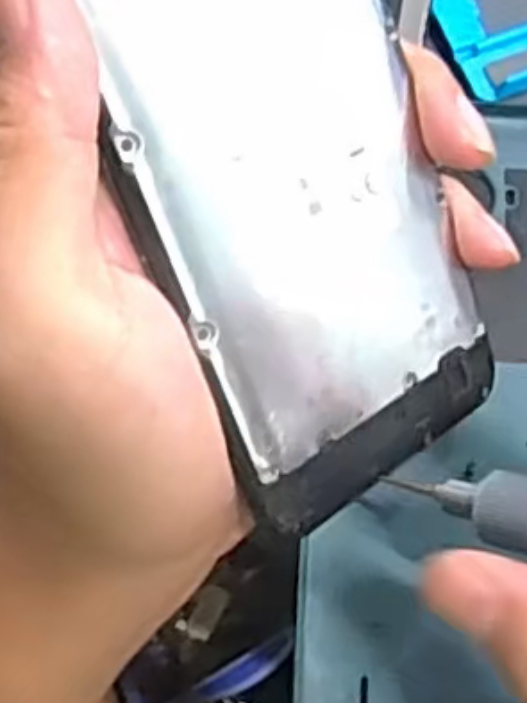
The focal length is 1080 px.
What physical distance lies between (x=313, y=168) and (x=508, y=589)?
0.096 metres

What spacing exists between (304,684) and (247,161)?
0.405ft

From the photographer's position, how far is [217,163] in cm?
21.7

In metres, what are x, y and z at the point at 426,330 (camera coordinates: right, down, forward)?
(0.038, -0.005, 0.253)

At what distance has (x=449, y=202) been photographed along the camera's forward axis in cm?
25.6

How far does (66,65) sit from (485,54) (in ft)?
0.578

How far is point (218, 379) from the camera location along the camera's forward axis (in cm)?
22.6

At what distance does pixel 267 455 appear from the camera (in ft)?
0.763

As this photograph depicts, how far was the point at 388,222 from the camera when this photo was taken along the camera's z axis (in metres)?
0.242

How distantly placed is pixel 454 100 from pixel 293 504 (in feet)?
0.320

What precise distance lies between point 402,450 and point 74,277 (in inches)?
3.74

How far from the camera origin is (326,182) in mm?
232

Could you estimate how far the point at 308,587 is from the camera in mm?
265

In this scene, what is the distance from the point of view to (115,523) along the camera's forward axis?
21.5cm

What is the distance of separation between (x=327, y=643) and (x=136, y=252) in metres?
0.108

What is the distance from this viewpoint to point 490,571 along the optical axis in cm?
20.1

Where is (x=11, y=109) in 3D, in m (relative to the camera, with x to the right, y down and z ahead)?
(-0.043, -0.041, 0.192)

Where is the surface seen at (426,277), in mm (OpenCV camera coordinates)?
(38, -17, 251)
